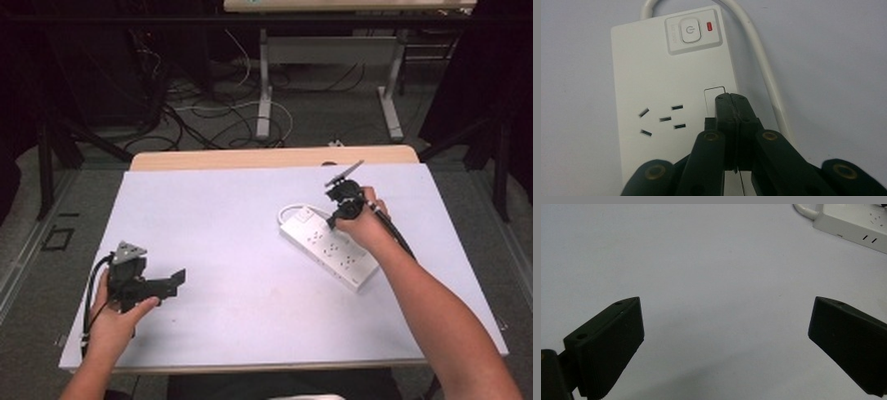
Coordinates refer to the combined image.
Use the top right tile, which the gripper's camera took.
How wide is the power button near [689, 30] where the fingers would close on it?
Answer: 13mm.
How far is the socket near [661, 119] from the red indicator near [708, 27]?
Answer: 71mm.
